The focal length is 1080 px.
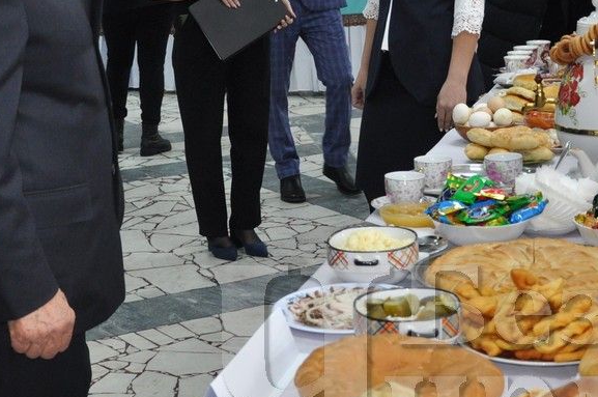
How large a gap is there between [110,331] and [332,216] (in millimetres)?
1476

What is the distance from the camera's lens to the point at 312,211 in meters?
4.88

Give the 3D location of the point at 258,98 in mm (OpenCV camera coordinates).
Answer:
(-151, -377, 4085)

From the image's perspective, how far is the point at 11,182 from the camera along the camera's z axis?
144 cm

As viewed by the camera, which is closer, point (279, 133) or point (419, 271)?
point (419, 271)

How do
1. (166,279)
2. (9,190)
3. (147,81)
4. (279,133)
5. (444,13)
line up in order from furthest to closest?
(147,81) → (279,133) → (166,279) → (444,13) → (9,190)

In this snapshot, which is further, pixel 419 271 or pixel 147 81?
pixel 147 81

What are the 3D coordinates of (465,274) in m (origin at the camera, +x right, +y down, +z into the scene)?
(0.22, 0.10, 1.44)

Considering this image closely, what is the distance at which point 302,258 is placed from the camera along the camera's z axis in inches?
165

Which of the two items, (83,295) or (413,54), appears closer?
(83,295)

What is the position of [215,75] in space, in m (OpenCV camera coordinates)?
(-0.31, -0.46, 4.00)

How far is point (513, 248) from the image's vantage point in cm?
160

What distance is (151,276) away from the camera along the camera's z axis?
411 centimetres

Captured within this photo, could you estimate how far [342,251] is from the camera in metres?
1.57

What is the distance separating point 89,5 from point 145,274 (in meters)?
2.60

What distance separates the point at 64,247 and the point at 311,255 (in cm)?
264

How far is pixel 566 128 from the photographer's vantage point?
2.08 m

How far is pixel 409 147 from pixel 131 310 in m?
1.22

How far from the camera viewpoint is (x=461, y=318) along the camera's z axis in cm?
131

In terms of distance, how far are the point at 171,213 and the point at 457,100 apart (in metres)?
2.41

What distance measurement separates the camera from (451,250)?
1640 mm

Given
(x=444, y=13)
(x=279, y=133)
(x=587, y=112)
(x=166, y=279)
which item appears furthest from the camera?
(x=279, y=133)

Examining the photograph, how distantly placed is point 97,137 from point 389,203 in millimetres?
569
